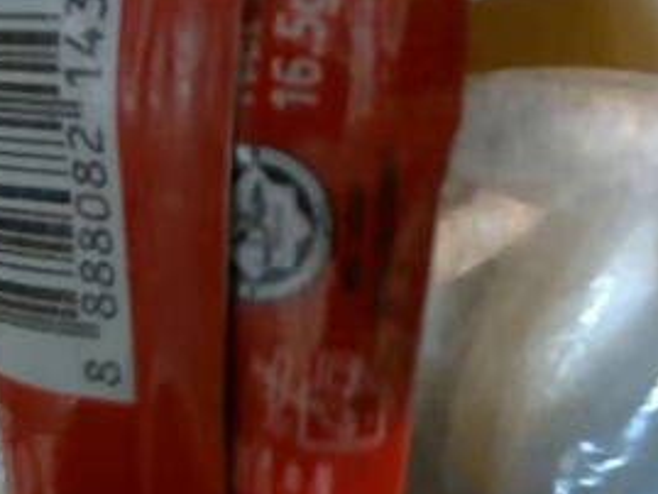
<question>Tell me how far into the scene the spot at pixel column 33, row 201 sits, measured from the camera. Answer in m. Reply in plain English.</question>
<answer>Close to 0.058 m.</answer>
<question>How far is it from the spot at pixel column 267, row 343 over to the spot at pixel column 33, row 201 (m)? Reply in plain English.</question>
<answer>approx 0.021 m</answer>
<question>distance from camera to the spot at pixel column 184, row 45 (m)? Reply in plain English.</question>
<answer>Estimated at 0.056 m.</answer>
